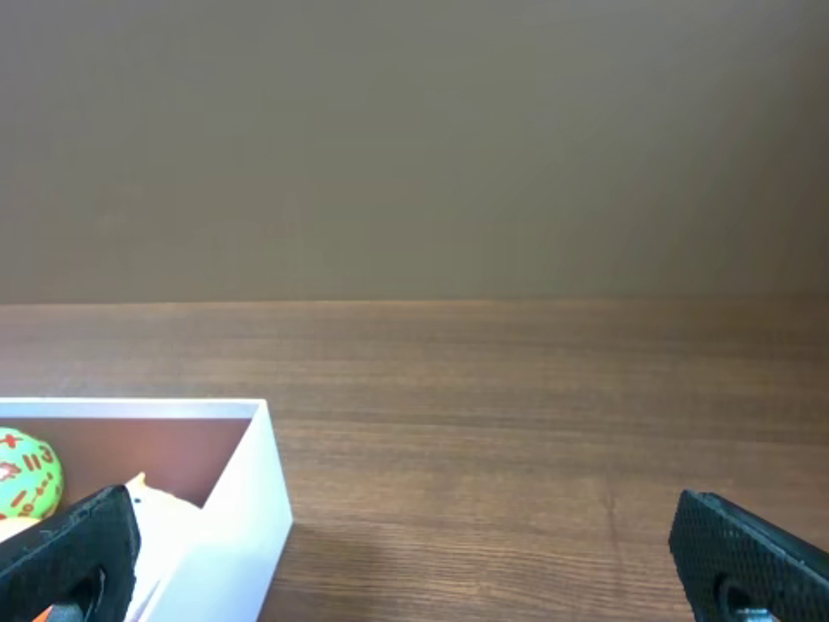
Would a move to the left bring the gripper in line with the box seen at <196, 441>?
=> Yes.
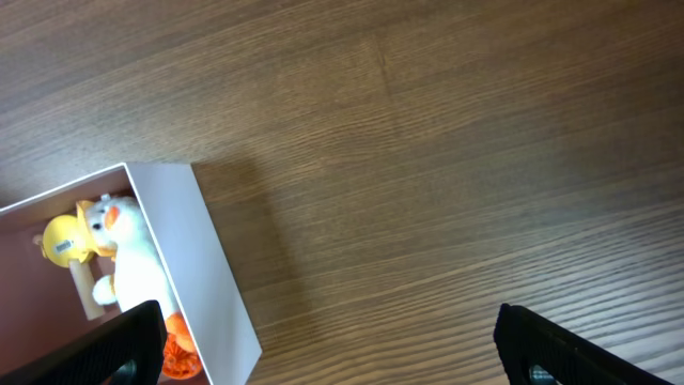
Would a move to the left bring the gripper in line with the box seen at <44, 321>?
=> Yes.
